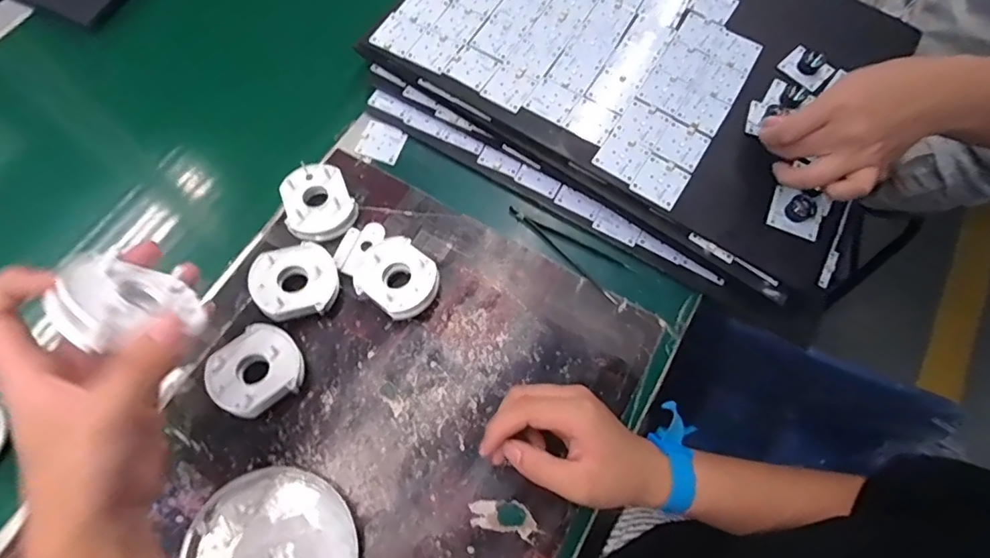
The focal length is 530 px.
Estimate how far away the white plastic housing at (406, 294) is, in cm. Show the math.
Edges: (364, 253), (433, 301)
Physical size parallel to the image plane: about 7.4 cm
Size in pixels = sqrt((433 - 364)^2 + (301 - 253)^2) = 84 px
Distance from the camera = focal length * physical size / size in pixels = 530 * 7.4 / 84 = 46.7 cm
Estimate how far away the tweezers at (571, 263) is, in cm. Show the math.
Edges: (510, 206), (624, 302)
Physical size parallel to the image plane: about 14.2 cm
Size in pixels = sqrt((624 - 510)^2 + (302 - 206)^2) = 149 px
Distance from the camera = focal length * physical size / size in pixels = 530 * 14.2 / 149 = 50.5 cm
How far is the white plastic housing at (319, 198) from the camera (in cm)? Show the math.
Edges: (282, 205), (358, 205)
Physical size parallel to the image plane: about 7.1 cm
Size in pixels = 358 - 282 = 76 px
Distance from the camera = focal length * physical size / size in pixels = 530 * 7.1 / 76 = 49.5 cm
